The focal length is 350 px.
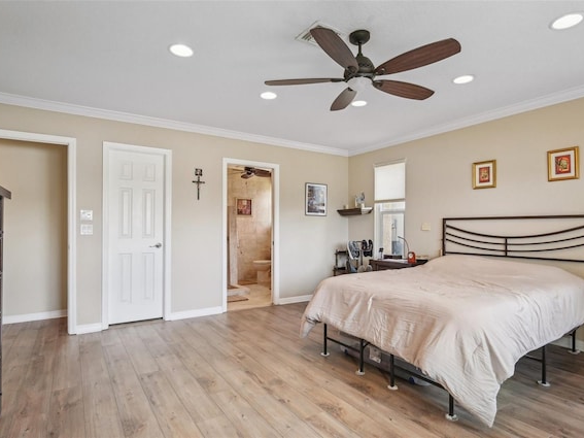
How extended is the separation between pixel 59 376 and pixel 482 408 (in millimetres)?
3082

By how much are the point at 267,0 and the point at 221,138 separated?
2966 millimetres

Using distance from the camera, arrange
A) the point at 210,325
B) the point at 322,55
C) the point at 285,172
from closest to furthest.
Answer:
the point at 322,55, the point at 210,325, the point at 285,172

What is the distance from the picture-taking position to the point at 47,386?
8.66 feet

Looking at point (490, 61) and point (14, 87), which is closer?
point (490, 61)

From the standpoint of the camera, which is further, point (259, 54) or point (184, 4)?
point (259, 54)

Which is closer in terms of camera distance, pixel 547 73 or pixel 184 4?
pixel 184 4

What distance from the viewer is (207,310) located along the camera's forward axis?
474 cm

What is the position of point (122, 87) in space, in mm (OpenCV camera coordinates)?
(-1642, -1275, 3378)

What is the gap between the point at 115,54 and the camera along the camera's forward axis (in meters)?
2.73

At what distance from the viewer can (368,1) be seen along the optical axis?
2062mm

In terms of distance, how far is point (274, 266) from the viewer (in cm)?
542

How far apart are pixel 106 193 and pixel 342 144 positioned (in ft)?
11.6

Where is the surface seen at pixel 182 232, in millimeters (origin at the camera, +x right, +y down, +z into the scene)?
(-1435, 177, 4580)

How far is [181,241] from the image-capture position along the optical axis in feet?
15.0

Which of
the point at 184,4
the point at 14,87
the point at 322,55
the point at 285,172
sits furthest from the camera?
the point at 285,172

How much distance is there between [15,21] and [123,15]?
740 mm

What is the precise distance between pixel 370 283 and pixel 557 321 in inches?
56.3

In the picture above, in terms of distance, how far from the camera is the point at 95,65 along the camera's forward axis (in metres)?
2.93

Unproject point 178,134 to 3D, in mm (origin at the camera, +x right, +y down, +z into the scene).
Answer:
(-1490, -1113, 4586)

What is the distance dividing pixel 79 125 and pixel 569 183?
17.2ft

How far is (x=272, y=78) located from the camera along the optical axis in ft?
10.3

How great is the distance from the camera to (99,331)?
402 centimetres
